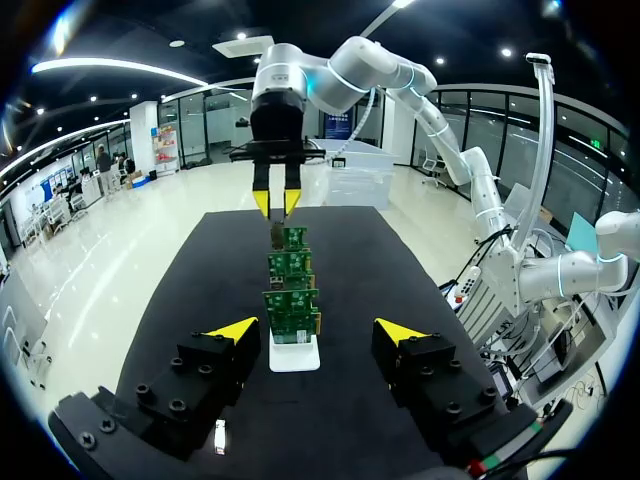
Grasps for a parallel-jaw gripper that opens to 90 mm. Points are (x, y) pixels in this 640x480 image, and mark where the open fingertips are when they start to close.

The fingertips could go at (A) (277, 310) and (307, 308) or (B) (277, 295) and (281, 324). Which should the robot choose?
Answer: B

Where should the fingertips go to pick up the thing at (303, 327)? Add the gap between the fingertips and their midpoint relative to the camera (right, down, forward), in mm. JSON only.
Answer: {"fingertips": [[260, 307], [324, 309]], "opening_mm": 80, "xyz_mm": [-37, 81, 250]}

